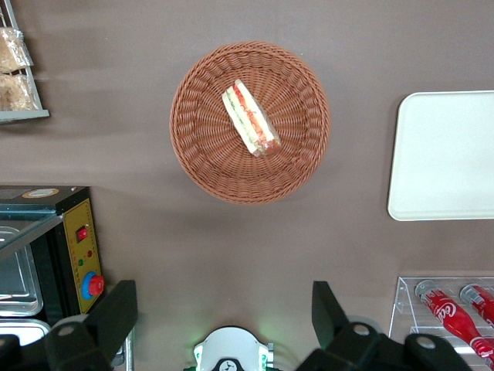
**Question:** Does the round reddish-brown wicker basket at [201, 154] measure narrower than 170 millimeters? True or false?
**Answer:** false

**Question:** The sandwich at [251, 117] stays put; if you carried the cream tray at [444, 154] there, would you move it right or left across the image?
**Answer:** left

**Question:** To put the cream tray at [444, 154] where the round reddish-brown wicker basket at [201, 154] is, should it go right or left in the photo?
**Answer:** left

